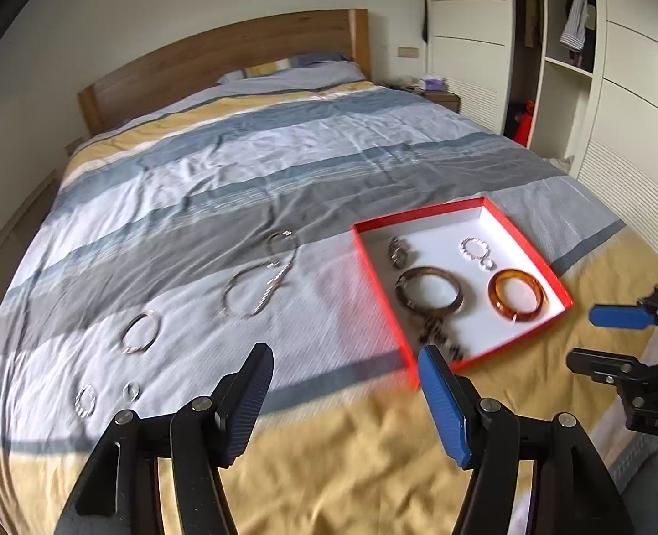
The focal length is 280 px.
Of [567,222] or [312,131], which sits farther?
[312,131]

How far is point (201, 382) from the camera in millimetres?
251

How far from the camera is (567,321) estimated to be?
24.6cm

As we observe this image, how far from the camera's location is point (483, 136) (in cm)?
63.7

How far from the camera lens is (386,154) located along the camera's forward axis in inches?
22.43

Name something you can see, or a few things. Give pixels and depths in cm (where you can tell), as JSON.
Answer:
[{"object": "red-rimmed white tray", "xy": [496, 330], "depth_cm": 25.9}, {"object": "wooden headboard", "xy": [221, 64], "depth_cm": 122.3}, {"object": "watch", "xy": [396, 253], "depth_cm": 34.7}, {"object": "necklace", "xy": [257, 287]}, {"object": "amber bangle", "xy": [517, 295]}, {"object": "dark bangle", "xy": [429, 290]}]

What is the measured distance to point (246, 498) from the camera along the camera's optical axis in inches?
6.60

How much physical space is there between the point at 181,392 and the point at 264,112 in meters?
1.029

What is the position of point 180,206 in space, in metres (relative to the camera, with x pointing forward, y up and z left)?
(0.507, 0.125, 0.304)

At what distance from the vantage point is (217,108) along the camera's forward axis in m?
1.058

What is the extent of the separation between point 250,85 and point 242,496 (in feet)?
5.006

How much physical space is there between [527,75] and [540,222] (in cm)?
142.3

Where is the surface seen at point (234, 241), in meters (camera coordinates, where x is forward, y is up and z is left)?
(0.405, 0.039, 0.142)

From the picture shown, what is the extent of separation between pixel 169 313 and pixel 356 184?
36.7cm

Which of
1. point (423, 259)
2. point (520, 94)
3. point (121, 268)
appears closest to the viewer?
point (423, 259)

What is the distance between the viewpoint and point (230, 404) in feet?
0.247

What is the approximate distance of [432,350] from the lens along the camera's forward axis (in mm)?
106
